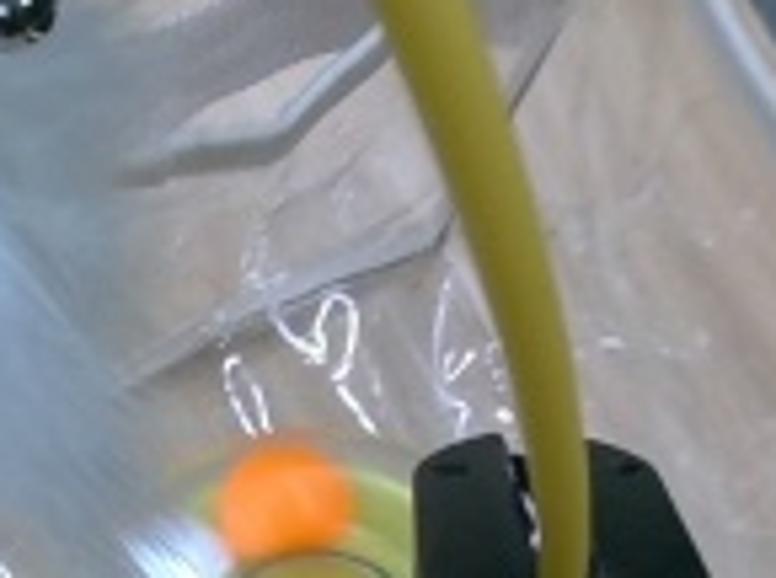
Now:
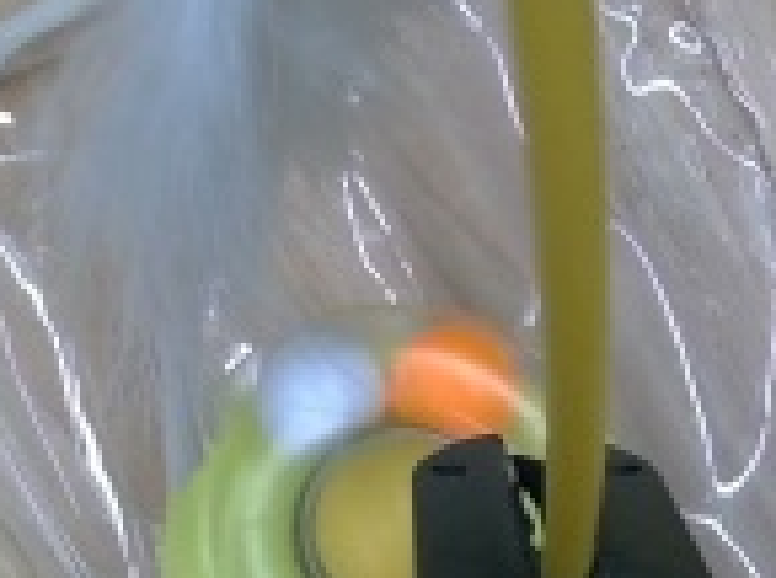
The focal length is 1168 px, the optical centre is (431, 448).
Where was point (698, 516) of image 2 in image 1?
out of view
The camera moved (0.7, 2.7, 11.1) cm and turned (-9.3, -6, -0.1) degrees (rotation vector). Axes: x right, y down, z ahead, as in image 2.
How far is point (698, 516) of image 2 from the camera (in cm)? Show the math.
In image 1: out of view, so can't triangulate
Estimated depth ≈ 28.8 cm
